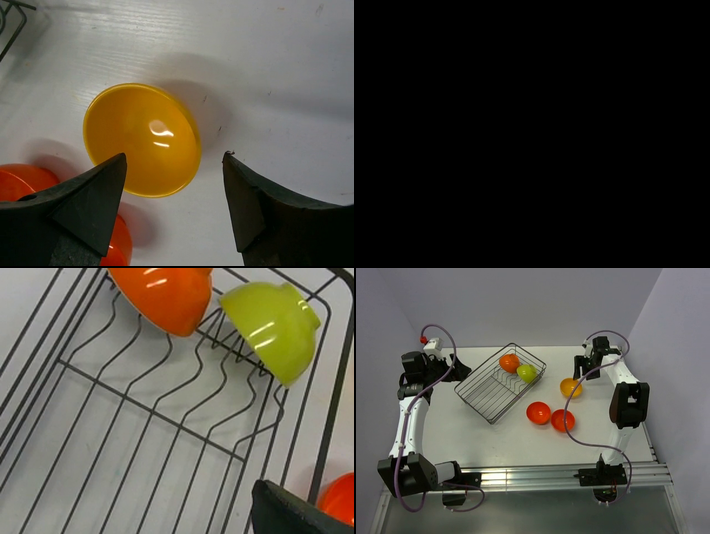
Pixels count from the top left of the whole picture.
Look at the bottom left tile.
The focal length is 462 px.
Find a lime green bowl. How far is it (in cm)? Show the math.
Pixel: (271, 328)
Endpoints: (246, 283), (309, 363)
Apparent span = sqrt((309 - 246)^2 + (363 - 283)^2) = 102 px
Physical span ≈ 9.4 cm
Depth = focal length * physical span / apparent span = 462 * 9.4 / 102 = 42.6 cm
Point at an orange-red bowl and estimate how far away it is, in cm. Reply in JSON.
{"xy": [160, 274], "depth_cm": 38.1}
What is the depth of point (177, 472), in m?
0.45
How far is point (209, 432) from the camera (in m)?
0.47
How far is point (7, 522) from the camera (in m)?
0.38
